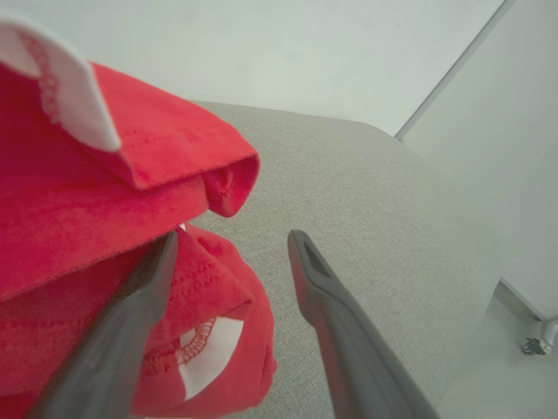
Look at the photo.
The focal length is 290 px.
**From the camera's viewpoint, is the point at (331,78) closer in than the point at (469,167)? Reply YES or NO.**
YES

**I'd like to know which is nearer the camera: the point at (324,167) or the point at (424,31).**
the point at (324,167)

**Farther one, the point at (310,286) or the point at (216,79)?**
the point at (216,79)

